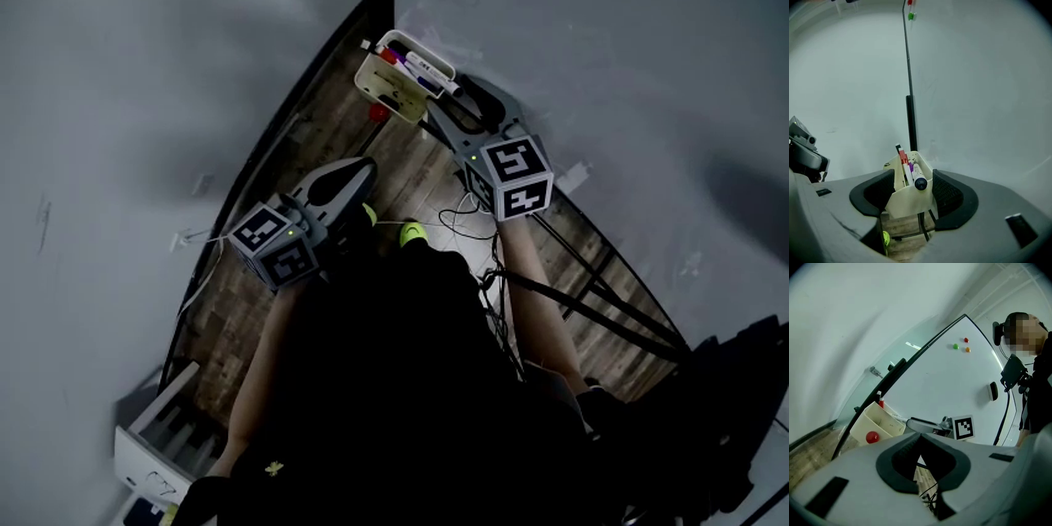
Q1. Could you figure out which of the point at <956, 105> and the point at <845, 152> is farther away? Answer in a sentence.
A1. Comparing the point at <845, 152> and the point at <956, 105>, the more distant object is the point at <845, 152>.

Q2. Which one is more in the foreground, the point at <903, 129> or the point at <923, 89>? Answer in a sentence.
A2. Of the point at <903, 129> and the point at <923, 89>, the shallower in depth is the point at <923, 89>.

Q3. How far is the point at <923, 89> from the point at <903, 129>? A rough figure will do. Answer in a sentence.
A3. The real-world distance between the point at <923, 89> and the point at <903, 129> is approximately 54 centimeters.

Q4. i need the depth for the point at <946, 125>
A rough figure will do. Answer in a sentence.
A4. The camera sees the point at <946, 125> at a depth of 8 centimeters.

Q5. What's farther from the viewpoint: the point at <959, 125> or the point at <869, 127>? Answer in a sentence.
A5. For the point at <959, 125> versus the point at <869, 127>, the deeper object is the point at <869, 127>.

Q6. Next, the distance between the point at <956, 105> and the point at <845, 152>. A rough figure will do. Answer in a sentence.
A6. The Euclidean distance from the point at <956, 105> to the point at <845, 152> measures 83 centimeters.

